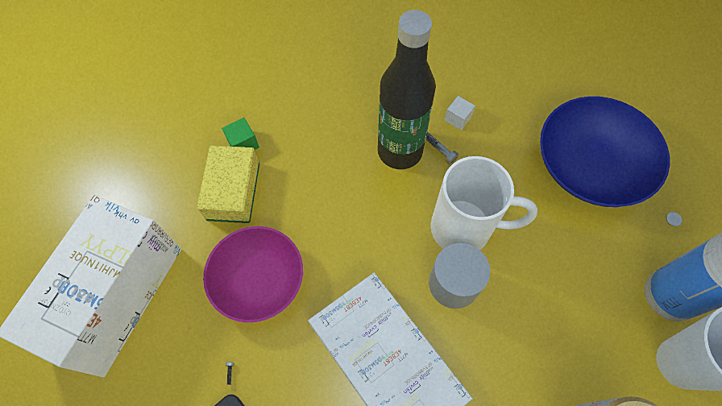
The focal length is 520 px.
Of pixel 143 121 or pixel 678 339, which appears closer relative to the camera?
pixel 678 339

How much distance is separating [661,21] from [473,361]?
1.909 ft

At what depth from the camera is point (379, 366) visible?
54.2 cm

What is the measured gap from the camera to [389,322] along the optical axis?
560mm

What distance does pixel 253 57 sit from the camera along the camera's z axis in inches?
29.74

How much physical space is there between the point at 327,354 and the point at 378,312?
0.078m

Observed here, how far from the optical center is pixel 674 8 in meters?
0.787

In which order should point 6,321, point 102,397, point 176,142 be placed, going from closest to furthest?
point 6,321
point 102,397
point 176,142

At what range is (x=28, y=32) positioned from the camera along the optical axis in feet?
2.553

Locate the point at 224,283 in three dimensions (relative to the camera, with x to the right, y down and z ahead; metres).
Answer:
(-0.159, 0.094, 0.609)

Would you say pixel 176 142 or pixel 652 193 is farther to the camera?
pixel 176 142

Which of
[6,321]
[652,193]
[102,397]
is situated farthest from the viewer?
[652,193]

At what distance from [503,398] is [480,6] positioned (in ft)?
1.828

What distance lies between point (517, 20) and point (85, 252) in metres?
0.654

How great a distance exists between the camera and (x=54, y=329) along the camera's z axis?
1.657ft

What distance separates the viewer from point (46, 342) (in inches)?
19.67

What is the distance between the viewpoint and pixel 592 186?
66.2 centimetres

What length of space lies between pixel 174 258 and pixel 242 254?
0.082 meters

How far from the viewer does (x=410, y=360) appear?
0.544 m

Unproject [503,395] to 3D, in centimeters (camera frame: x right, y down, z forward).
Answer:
(15.3, 20.7, 56.5)

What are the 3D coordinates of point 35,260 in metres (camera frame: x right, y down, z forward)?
(-0.393, 0.069, 0.632)

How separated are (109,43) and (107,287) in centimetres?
41.8

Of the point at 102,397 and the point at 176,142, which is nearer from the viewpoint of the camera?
the point at 102,397
